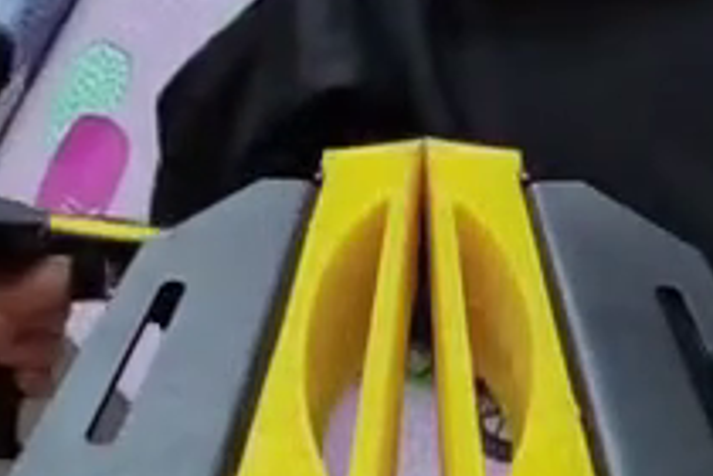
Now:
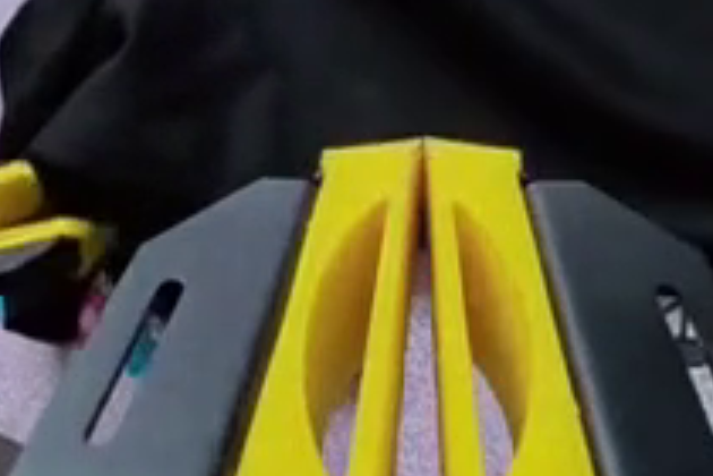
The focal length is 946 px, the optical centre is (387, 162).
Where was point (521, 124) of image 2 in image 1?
hidden
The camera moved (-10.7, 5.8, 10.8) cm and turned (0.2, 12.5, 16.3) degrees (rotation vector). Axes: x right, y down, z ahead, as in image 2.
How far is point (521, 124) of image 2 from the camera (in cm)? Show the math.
Same point in image 1: hidden, so can't triangulate
Depth by eye ≈ 33.7 cm
